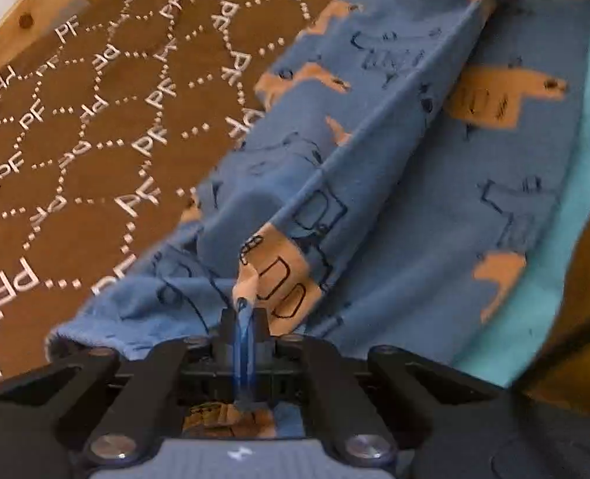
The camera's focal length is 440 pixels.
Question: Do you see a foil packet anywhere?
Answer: no

Question: Between the surface at [171, 76] and the surface at [154, 439], what's closest to the camera?
Answer: surface at [154, 439]

Question: What depth does the camera see the surface at [432, 317] at? Measure in mm. Digits only.
Answer: 182

